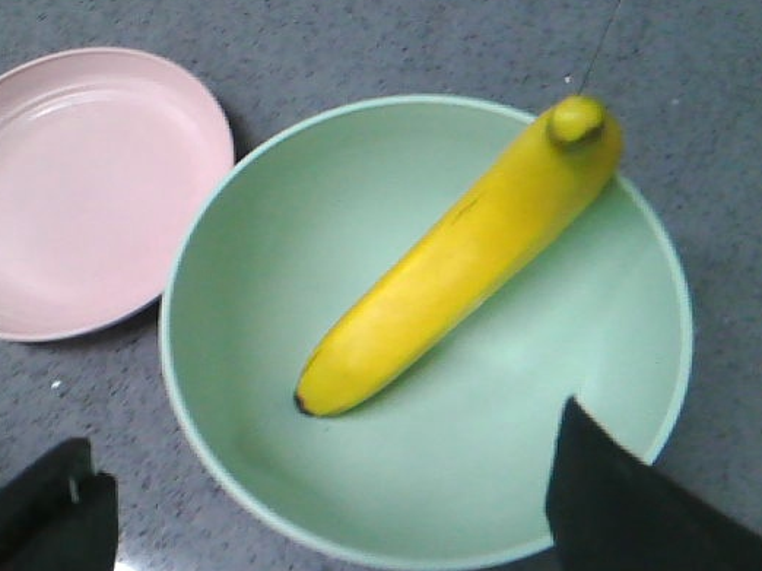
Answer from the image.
A person stands in front of the camera, facing it. Which of their hands, left or right, is nearer to the banana? left
If you counted objects on each side of the photo's vertical midline, which side's count, right or left, would include the banana? right
